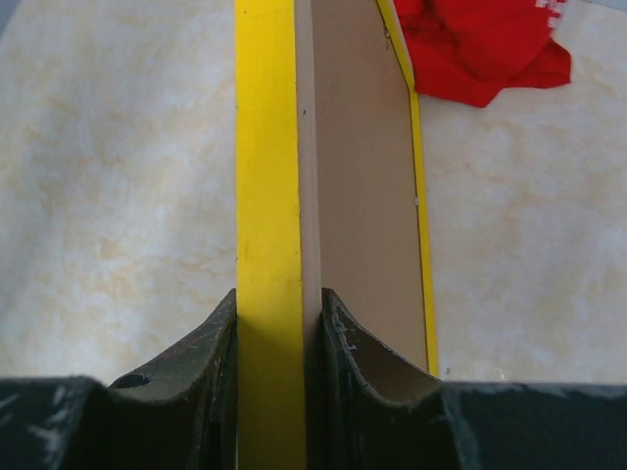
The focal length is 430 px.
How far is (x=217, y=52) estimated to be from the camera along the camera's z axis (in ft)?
1.690

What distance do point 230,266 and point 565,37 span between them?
0.423 meters

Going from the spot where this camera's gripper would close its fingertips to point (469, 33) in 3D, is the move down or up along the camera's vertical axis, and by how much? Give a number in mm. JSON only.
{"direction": "up", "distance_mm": 207}

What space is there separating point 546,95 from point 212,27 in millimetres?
390

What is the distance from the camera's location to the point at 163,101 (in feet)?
1.706

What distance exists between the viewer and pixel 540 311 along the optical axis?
1.332 feet

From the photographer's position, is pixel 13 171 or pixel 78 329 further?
pixel 13 171

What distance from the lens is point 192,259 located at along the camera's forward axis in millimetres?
480

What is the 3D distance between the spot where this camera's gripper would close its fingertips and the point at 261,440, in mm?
51

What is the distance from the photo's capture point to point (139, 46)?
21.23 inches

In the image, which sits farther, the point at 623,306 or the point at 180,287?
the point at 180,287

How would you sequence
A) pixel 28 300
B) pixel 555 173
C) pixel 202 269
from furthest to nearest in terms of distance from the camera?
pixel 28 300 > pixel 202 269 > pixel 555 173

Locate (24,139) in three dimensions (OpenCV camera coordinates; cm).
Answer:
(-39.1, -12.9, 55.3)

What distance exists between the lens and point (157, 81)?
52.6 centimetres

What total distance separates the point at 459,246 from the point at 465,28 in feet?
0.671

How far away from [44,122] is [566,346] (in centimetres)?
66.5

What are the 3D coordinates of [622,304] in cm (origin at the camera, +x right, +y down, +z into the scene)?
(28.2, 6.3, 39.4)

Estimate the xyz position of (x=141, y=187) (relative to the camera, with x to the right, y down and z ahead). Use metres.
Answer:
(-0.210, -0.058, 0.507)

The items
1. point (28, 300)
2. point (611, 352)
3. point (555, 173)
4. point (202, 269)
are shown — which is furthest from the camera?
point (28, 300)

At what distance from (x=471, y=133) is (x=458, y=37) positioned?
94 mm

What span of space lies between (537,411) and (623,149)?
0.481 meters

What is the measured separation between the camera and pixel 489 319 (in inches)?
16.26

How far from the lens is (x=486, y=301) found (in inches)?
16.37

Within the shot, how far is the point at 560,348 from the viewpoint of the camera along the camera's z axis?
39.8 cm

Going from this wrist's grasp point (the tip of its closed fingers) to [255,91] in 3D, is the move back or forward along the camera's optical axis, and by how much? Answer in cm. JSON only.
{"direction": "back", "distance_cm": 2.3}

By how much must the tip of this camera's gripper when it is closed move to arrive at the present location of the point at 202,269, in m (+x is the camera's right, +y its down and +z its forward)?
(-0.116, 0.018, 0.327)

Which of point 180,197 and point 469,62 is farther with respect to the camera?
point 180,197
